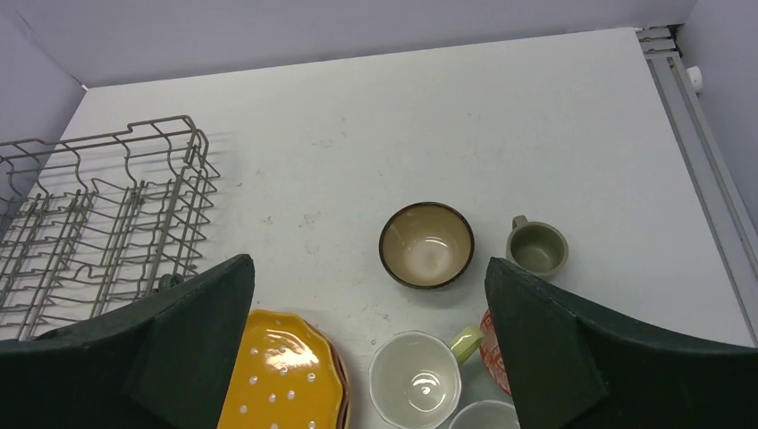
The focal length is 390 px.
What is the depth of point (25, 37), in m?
0.753
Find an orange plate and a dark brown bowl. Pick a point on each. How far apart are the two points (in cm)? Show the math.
Orange plate: pixel (285, 392), depth ≈ 41.8 cm
Dark brown bowl: pixel (427, 236), depth ≈ 50.9 cm
Offset across the image ≈ 23.3 cm
Depth offset = 50.9 - 41.8 = 9.1 cm
Straight-line distance = sqrt(offset across the image^2 + depth offset^2) = sqrt(23.3^2 + 9.1^2) = 25.0 cm
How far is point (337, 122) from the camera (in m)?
0.665
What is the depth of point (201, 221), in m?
0.617
